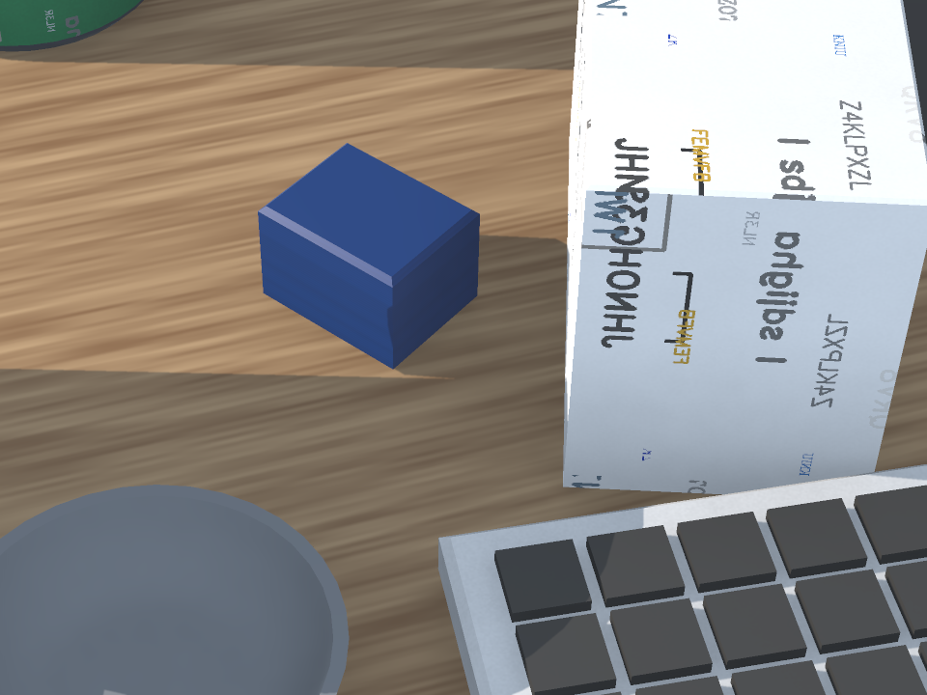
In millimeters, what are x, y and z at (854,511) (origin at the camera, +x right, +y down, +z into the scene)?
(81, 34, 442)

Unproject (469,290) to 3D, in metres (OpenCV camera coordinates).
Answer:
(0.001, -0.013, 0.498)

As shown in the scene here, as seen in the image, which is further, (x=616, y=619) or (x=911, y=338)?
(x=911, y=338)

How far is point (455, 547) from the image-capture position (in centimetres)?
43.3

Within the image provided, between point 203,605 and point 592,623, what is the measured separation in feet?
0.26

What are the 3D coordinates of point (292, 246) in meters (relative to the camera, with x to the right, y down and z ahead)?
(-0.039, -0.023, 0.483)

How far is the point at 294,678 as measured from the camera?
1.368ft

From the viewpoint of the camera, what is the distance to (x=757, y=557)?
1.407ft

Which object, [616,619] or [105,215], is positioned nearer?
[616,619]

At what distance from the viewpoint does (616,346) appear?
0.43m

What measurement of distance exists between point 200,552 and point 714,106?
0.14 meters

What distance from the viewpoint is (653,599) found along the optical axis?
424 mm

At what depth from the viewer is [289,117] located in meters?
0.55

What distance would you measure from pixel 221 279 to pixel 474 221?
0.214 feet

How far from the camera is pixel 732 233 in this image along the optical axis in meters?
0.41

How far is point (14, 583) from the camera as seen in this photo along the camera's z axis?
1.394ft

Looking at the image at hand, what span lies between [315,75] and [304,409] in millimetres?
120

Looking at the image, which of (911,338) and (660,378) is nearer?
(660,378)

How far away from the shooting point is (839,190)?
40.2cm

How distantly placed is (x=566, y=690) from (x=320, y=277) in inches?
4.83

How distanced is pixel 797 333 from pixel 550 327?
8.5 cm
